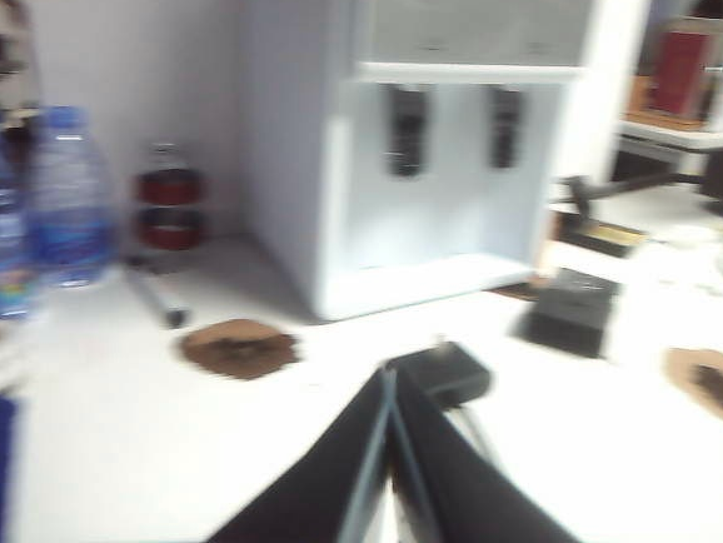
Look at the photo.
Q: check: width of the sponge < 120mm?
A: Yes
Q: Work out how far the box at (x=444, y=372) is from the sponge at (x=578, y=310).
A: 148mm
